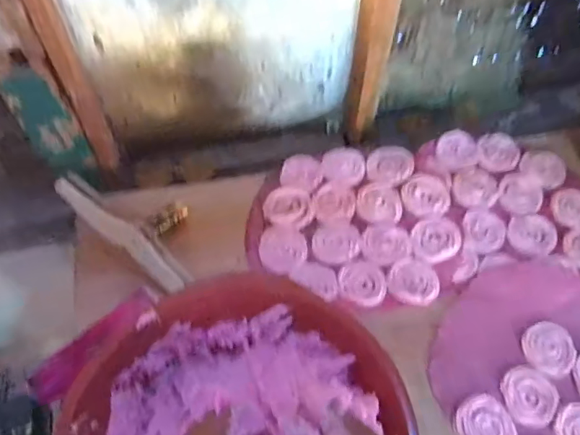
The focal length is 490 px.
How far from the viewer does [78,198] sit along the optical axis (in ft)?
2.47

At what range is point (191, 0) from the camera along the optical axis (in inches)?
29.40

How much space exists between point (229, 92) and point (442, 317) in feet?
1.75

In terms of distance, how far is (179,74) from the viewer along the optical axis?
33.50 inches

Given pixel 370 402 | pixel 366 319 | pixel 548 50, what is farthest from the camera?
pixel 548 50

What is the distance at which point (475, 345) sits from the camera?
70.1 cm

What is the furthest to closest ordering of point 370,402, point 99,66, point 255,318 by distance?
point 99,66 → point 255,318 → point 370,402

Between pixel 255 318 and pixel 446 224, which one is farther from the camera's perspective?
pixel 446 224

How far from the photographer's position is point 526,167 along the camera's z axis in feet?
2.88

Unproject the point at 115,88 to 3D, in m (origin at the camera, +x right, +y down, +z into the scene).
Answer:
(-0.287, -0.211, 0.831)

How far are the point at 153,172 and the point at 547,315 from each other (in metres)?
0.72

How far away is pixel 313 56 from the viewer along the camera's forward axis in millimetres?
881

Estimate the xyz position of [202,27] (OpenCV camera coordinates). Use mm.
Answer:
(-136, -294, 787)

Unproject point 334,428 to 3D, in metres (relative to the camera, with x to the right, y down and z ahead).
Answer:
(0.041, 0.197, 0.448)

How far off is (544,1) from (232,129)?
637 mm

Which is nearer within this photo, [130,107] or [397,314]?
[397,314]

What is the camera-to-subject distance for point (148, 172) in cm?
94.8

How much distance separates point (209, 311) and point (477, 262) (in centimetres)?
43.5

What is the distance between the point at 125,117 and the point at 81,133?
3.42 inches

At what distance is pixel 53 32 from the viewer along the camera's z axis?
2.180 ft

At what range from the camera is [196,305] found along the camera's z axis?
0.61 meters

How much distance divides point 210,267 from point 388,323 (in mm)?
281

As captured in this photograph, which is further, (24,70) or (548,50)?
(548,50)
